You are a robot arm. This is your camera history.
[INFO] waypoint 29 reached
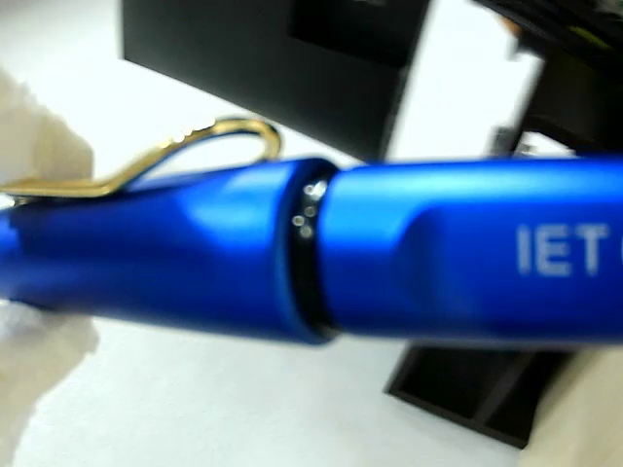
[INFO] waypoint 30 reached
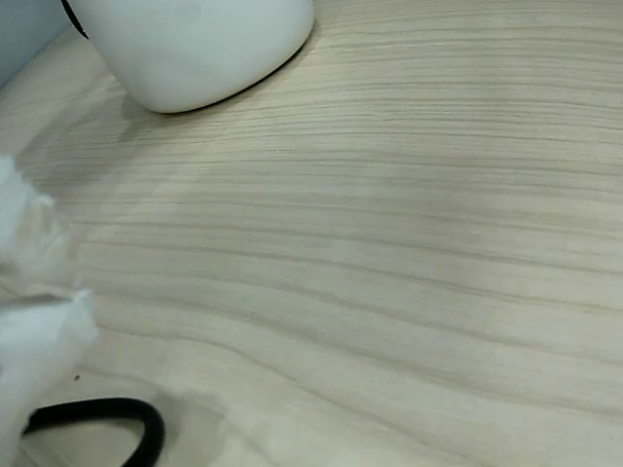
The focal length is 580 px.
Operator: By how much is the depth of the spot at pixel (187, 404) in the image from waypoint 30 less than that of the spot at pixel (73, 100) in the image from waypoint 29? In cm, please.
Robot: 56.5
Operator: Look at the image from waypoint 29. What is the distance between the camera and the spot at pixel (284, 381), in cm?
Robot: 44.5
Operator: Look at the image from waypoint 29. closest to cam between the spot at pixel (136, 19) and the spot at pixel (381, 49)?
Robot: spot at pixel (381, 49)
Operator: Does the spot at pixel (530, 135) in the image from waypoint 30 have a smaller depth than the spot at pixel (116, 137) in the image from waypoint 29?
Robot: yes
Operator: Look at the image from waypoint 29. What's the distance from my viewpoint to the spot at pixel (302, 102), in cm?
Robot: 54.2
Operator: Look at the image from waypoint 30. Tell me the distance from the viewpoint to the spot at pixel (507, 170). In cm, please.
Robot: 11.6
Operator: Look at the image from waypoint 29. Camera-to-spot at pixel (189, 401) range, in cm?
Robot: 43.4
